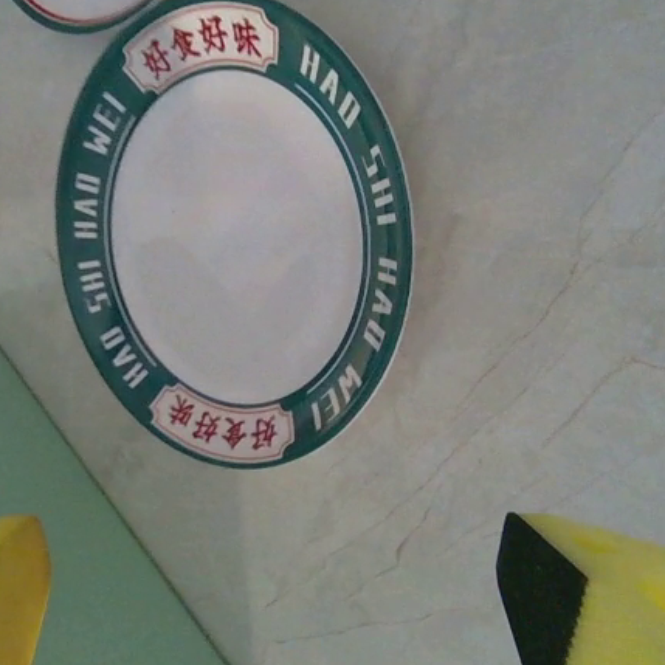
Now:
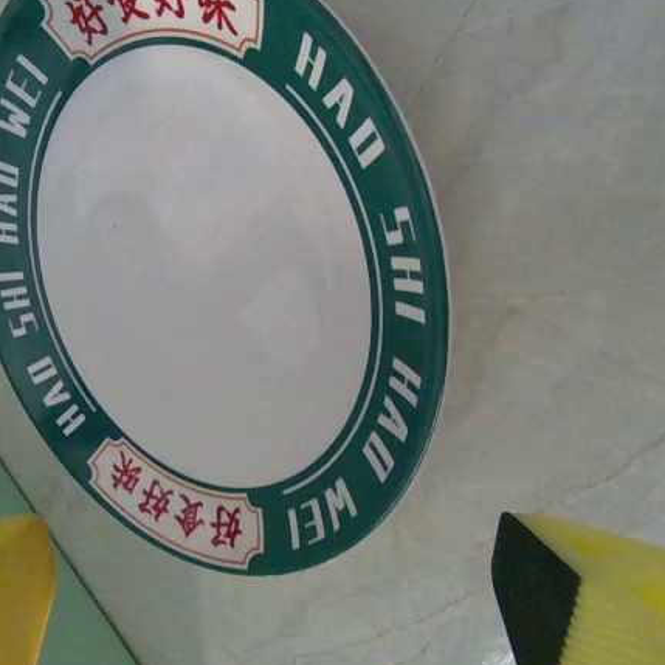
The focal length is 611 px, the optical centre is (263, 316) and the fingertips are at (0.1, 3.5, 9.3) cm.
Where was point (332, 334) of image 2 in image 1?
[336, 257]
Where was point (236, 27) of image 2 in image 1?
[260, 51]
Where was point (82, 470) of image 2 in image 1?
[145, 414]
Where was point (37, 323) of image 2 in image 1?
[110, 300]
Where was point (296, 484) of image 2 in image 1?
[317, 382]
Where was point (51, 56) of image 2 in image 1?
[129, 91]
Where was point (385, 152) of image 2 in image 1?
[361, 111]
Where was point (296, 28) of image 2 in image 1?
[300, 43]
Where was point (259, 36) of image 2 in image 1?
[276, 54]
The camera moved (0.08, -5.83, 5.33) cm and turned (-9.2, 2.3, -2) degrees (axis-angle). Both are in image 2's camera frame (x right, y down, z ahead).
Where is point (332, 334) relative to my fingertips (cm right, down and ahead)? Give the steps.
In image 1: (336, 257)
Lens distortion: small
Without the rotation = (336, 257) rotated by (9.2, -2.3, 2) degrees = (317, 158)
Parallax in y = 158 − 334 = -176 px
Pixels from centre = 158 − 316 = -158 px
Depth = (focal length × move down − pixels from centre × move ahead) / parallax = (611 × (-5.83) − (-158) × 5.33) / (-176) = (-3562.13 − (-842.14)) / (-176) = -2719.99 / (-176) = 15.5 cm
Right of the camera = (x − centre x) × depth / focal length = (332 − 263) × 15.5 / 611 = 1.8 cm
Down from the camera = (y − centre y) × depth / focal length = (334 − 316) × 15.5 / 611 = 0.5 cm
From the fingertips = (right, down, depth) − fingertips = (1.8, 0.5, 15.5) − (0.1, 3.5, 9.3) = (1.7, -3.0, 6.2) cm
Between the fingers? no
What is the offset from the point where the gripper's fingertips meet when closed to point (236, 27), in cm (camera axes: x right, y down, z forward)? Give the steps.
In image 1: (260, 51)
Lens distortion: small
Without the rotation = (260, 51) rotated by (9.2, -2.3, 2) degrees = (246, -76)
Parallax in y = -76 − 27 = -103 px
Pixels from centre = -76 − 316 = -392 px
Depth = (focal length × move down − pixels from centre × move ahead) / parallax = (611 × (-5.83) − (-392) × 5.33) / (-103) = (-3562.13 − (-2089.36)) / (-103) = -1472.77 / (-103) = 14.3 cm
Right of the camera = (x − centre x) × depth / focal length = (236 − 263) × 14.3 / 611 = -0.6 cm
Down from the camera = (y − centre y) × depth / focal length = (27 − 316) × 14.3 / 611 = -6.8 cm
From the fingertips = (right, down, depth) − fingertips = (-0.6, -6.8, 14.3) − (0.1, 3.5, 9.3) = (-0.7, -10.3, 5.0) cm
Between the fingers? no
